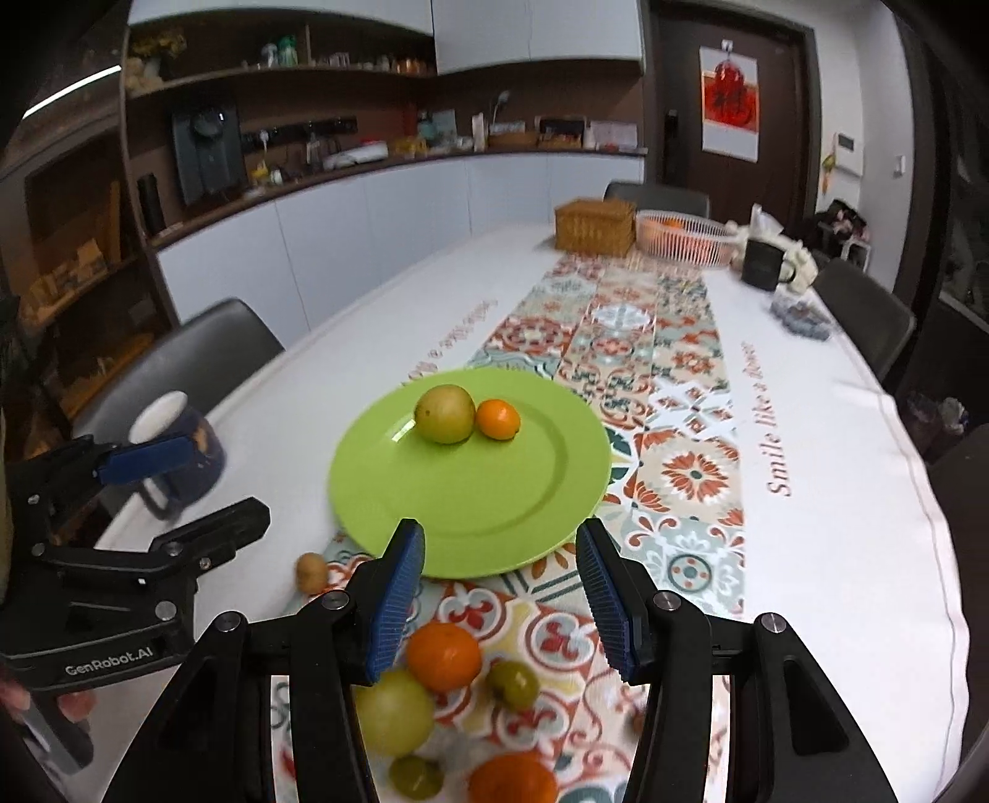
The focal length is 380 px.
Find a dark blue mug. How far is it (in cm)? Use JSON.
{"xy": [206, 466], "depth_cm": 28.7}
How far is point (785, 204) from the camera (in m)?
1.431
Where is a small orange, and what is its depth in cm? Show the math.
Location: (498, 419)
Endpoints: (478, 405), (516, 434)
Apparent size = √((516 - 478)² + (434 - 405)²) = 48 px
True size ≈ 3.8 cm
Depth = focal length × true size / apparent size = 380 × 3.8 / 48 = 30.1 cm
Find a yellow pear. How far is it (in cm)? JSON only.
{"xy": [445, 412], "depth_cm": 28.9}
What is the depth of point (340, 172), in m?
0.988
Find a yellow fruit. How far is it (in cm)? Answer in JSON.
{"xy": [396, 711], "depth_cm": 13.1}
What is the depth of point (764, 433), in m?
0.308
